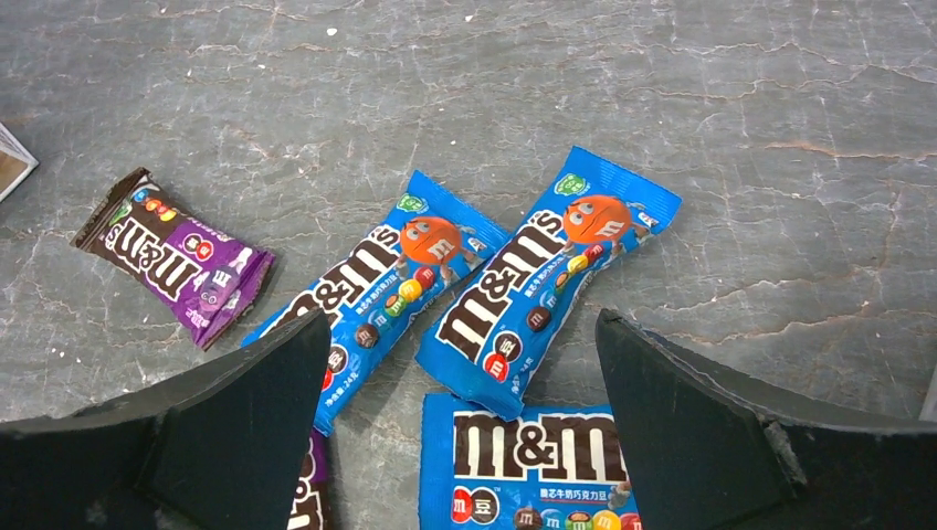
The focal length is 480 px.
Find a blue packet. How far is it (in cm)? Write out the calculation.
Position in the image: (603, 209)
Edge pixels: (456, 394), (632, 172)
Apparent size = √((632 − 456)² + (394 − 172)²) = 283 px
Physical size ≈ 13.5 cm
Depth = focal length × physical size ÷ apparent size = 480 × 13.5 ÷ 283 = 22.9 cm
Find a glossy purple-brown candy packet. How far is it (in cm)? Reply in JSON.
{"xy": [197, 267], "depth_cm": 26.2}
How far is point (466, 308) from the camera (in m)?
0.22
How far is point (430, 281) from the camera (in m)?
0.23
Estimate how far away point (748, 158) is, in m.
0.24
